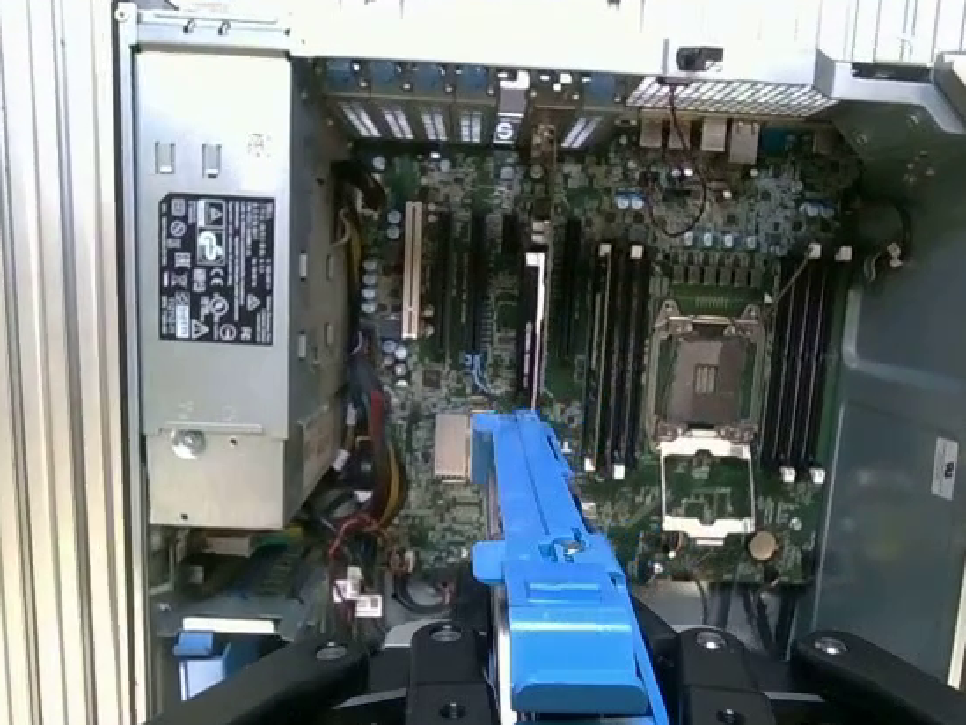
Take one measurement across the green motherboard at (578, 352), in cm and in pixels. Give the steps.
Real span ≈ 31.0 cm
Edge pixels: (379, 350), (837, 356)
Apparent span = √((837 − 379)² + (356 − 350)²) = 458 px
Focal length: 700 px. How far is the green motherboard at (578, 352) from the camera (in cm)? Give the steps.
Depth = focal length × real span ÷ apparent span = 700 × 31.0 ÷ 458 = 47.4 cm
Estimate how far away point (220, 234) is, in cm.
30.8
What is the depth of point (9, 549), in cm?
51.3
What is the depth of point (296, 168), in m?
0.316
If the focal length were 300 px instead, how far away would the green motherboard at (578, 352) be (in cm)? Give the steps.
Depth = focal length × real span ÷ apparent span = 300 × 31.0 ÷ 458 = 20.3 cm
